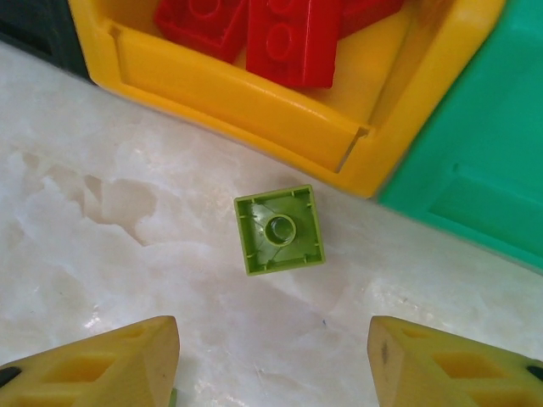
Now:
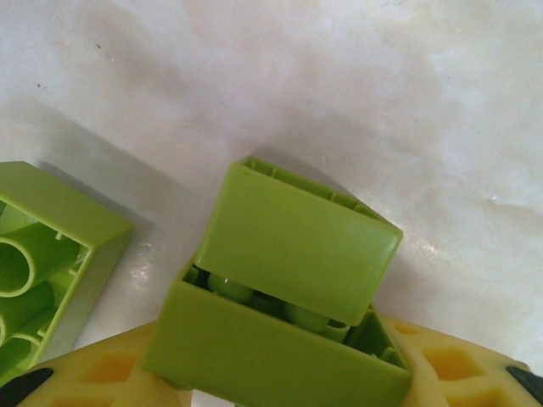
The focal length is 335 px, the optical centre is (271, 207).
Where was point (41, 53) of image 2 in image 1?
[33, 297]
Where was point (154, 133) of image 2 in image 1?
[84, 335]
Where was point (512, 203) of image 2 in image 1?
[269, 372]
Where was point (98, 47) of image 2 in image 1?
[59, 294]
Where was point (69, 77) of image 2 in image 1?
[45, 308]
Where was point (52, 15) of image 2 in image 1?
[39, 280]
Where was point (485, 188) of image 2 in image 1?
[252, 364]
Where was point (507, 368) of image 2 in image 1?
on the gripper
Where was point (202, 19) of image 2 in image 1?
[106, 281]
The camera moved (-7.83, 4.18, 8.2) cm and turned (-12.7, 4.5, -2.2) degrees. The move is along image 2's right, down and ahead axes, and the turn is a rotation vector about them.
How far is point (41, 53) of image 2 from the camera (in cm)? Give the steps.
Same point in image 1: (33, 297)
Lens distortion: small
Corrected for the turn = (33, 297) rotated by (12.7, -4.5, 2.2) degrees = (-2, 214)
Shift in y = 214 − 53 = 161 px
Pixels from centre = 214 − 207 = 7 px
Depth = (focal length × move down − pixels from centre × move ahead) / shift = (335 × 4.18 − 7 × 8.2) / 161 = (1400.3 − 57.4) / 161 = 1342.9 / 161 = 8.3 cm
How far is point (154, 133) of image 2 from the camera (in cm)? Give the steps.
Same point in image 1: (84, 335)
Lens distortion: small
Corrected for the turn = (84, 335) rotated by (12.7, -4.5, 2.2) degrees = (56, 252)
Shift in y = 252 − 133 = 119 px
Pixels from centre = 252 − 207 = 45 px
Depth = (focal length × move down − pixels from centre × move ahead) / shift = (335 × 4.18 − 45 × 8.2) / 119 = (1400.3 − 369) / 119 = 1031.3 / 119 = 8.7 cm
